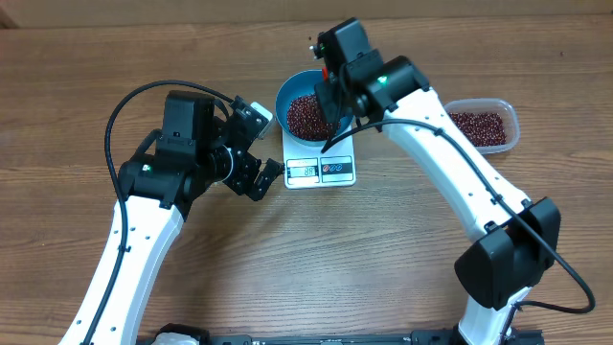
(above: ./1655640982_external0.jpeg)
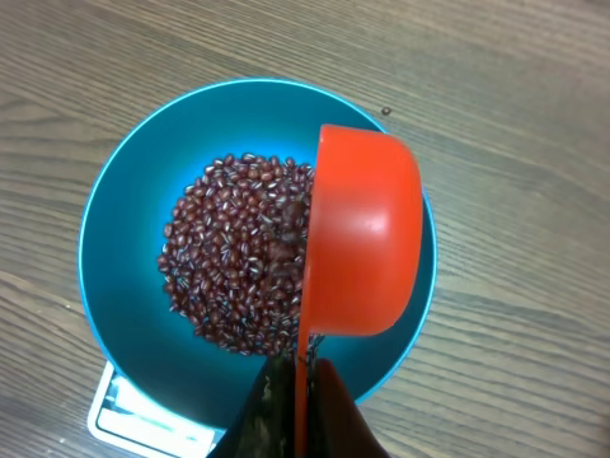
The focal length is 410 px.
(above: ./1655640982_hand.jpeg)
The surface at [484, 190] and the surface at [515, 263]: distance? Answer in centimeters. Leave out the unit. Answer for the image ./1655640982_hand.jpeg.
5.8
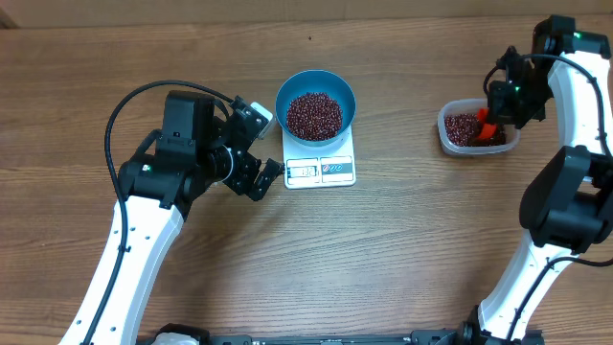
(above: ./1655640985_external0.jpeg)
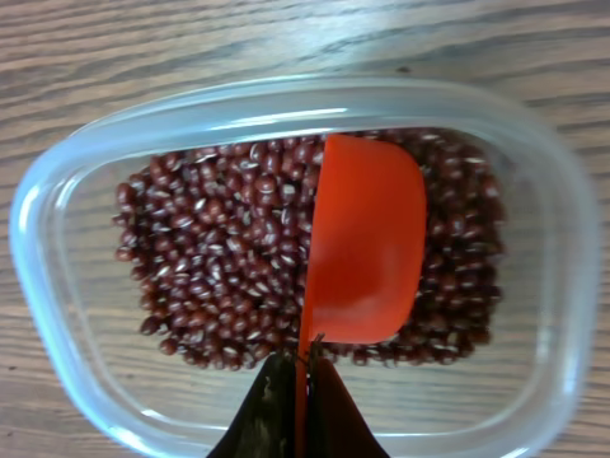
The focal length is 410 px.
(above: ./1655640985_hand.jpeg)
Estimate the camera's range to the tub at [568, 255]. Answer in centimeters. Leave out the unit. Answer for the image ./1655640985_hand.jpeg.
16.5
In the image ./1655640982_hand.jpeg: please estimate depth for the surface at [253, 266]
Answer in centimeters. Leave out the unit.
24.2
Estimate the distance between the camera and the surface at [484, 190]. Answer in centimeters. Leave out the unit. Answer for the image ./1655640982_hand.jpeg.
30.6
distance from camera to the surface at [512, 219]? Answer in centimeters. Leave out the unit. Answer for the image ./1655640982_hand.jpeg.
30.3
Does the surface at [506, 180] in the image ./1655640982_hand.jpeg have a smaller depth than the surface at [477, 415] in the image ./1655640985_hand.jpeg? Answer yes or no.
no
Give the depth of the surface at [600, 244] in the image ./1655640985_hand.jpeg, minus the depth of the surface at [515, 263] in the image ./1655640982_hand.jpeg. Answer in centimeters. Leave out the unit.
-13.6
